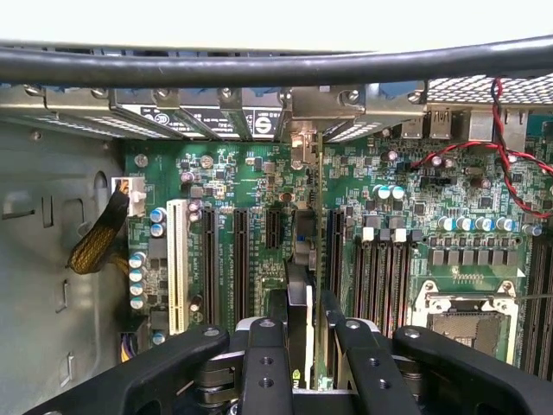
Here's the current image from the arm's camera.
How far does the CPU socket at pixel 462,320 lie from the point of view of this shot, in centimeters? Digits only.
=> 23
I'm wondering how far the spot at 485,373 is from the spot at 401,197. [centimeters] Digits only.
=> 15
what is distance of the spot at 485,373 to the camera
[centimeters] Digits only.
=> 8
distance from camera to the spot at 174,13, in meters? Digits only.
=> 0.06
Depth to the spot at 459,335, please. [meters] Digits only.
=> 0.24
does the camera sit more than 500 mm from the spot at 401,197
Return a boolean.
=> False
